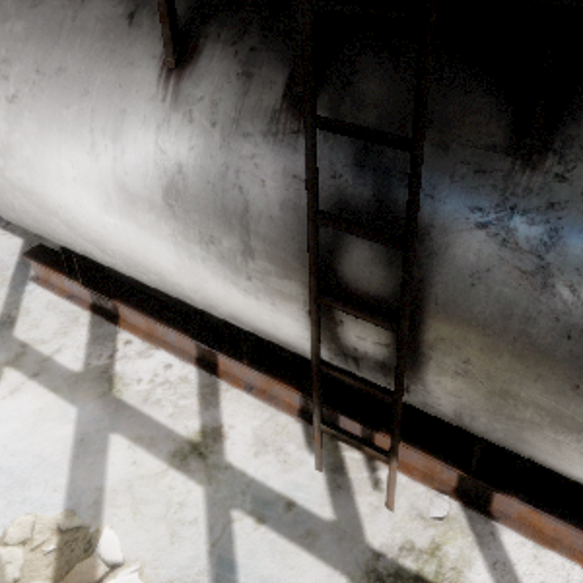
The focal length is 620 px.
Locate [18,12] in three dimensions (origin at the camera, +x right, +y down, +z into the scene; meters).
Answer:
(-2.23, -2.30, 4.86)

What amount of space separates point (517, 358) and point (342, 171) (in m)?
1.40

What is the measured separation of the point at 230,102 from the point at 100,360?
3.39 metres

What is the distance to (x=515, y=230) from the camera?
3.13 m

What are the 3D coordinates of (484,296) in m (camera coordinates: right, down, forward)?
(1.04, 0.00, 3.33)

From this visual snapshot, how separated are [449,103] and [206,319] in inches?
160

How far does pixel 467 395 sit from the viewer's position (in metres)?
3.83

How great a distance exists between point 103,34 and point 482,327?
133 inches

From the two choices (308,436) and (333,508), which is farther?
(308,436)

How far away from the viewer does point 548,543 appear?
4.76 metres

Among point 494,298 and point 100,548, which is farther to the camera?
point 100,548

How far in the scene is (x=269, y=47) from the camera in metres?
3.78

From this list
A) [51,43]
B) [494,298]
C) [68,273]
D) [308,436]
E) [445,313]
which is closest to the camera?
[494,298]

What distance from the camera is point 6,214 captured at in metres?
6.29

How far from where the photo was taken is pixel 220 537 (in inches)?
195

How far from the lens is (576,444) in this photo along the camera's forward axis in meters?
3.58

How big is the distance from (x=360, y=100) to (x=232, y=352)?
2.95 metres

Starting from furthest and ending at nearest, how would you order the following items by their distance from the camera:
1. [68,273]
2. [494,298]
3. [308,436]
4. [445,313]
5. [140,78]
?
[68,273], [308,436], [140,78], [445,313], [494,298]

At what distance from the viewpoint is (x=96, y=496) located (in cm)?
525

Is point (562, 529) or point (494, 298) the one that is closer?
point (494, 298)

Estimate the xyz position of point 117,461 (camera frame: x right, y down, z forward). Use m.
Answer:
(-1.42, 1.33, 5.48)

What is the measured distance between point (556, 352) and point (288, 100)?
2.08 metres

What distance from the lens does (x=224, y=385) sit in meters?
6.01
